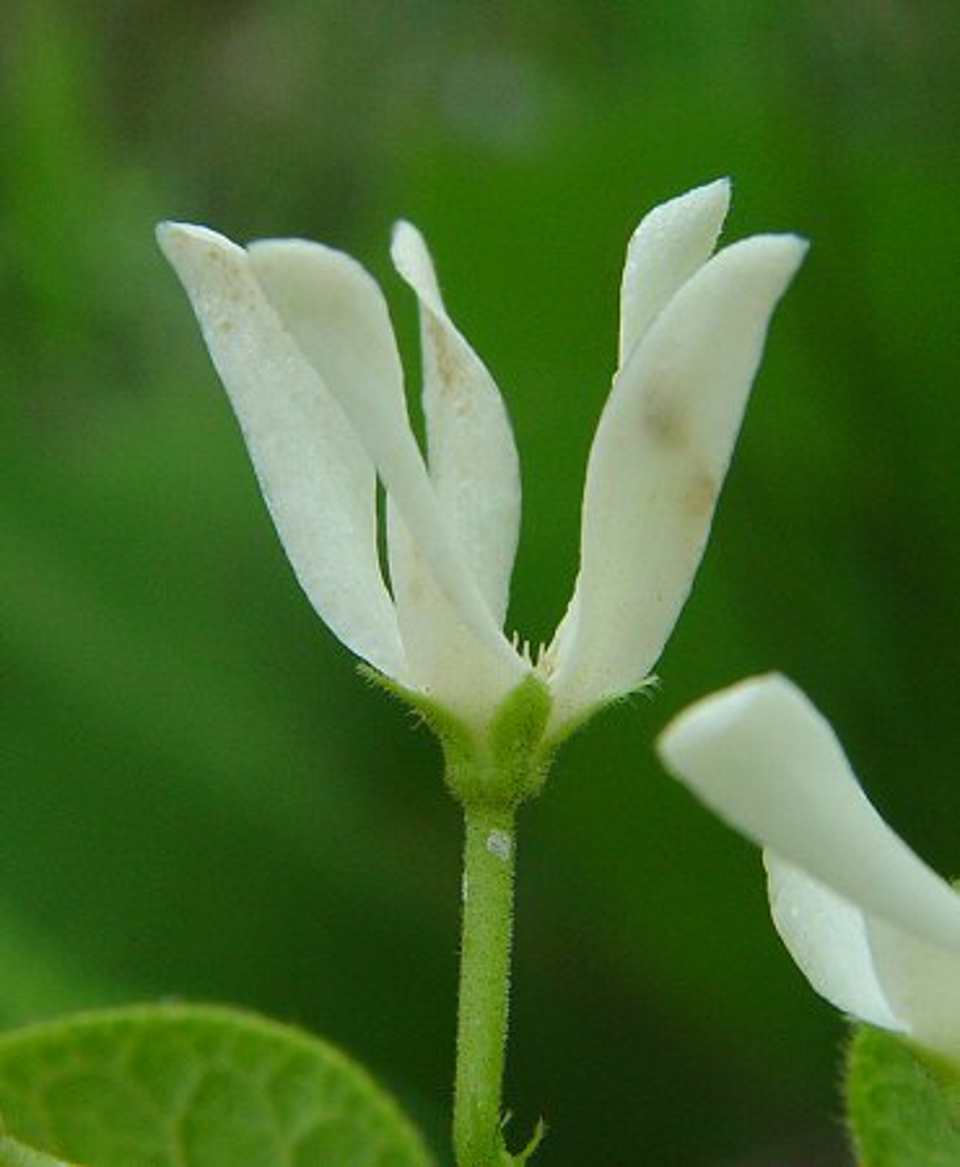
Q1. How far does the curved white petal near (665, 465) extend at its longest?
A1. 1 cm.

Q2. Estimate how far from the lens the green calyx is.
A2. 8 cm.

